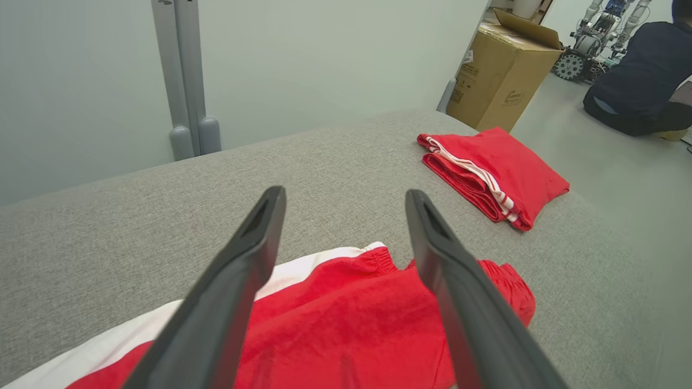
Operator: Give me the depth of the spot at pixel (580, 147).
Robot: 135.3 centimeters.
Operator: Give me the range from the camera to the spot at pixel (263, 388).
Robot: 15.1 centimeters.
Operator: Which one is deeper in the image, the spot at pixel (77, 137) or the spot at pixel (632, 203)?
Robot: The spot at pixel (632, 203).
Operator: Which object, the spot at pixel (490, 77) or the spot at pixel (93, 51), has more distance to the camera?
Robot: The spot at pixel (490, 77).
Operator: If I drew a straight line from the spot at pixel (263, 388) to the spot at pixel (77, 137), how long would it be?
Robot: 48.6 centimeters.
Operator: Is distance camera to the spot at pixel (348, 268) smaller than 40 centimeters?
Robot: Yes.
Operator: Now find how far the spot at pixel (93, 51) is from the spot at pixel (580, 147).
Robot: 170.8 centimeters.
